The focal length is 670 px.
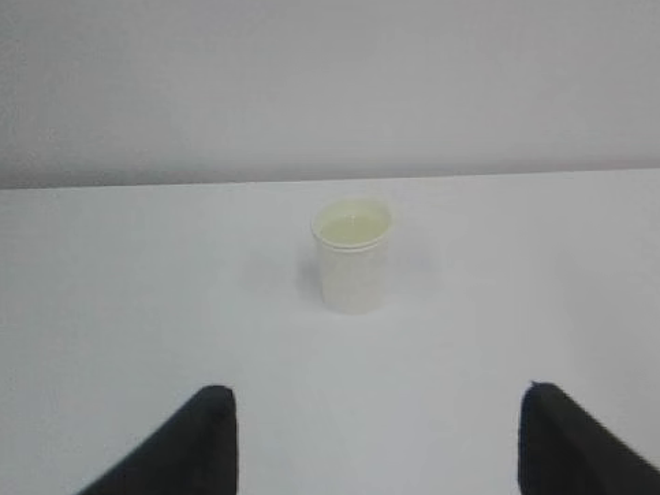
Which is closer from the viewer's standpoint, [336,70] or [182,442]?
[182,442]

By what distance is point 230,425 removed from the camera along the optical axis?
115mm

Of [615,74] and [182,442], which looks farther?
[615,74]

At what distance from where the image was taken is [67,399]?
52.1 cm

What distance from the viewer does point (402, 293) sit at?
0.614m

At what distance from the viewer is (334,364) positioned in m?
0.544

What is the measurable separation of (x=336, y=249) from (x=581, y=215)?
315 millimetres

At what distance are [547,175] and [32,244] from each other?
56.0 cm

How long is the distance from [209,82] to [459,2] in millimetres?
270

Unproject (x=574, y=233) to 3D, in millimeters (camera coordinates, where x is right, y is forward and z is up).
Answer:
(253, 684, 15)

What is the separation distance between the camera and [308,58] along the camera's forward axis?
2.309 ft

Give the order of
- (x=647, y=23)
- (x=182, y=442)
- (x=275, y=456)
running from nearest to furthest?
(x=182, y=442), (x=275, y=456), (x=647, y=23)

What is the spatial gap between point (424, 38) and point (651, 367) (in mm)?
384

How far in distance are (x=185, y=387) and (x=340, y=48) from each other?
0.377 m

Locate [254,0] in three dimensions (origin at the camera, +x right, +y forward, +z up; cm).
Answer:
(-7.2, 66.5, 23.9)

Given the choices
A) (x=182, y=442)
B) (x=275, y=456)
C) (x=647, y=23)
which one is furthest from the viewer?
(x=647, y=23)

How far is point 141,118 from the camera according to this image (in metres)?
0.753

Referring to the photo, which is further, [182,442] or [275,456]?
[275,456]

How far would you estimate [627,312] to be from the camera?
1.915 ft

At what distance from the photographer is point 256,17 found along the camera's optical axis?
675 mm

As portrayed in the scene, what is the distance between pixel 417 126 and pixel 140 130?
0.309m

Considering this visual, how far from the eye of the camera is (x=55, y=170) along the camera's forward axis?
0.801 m

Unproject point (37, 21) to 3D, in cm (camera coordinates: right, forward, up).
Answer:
(-28.4, 68.2, 22.0)
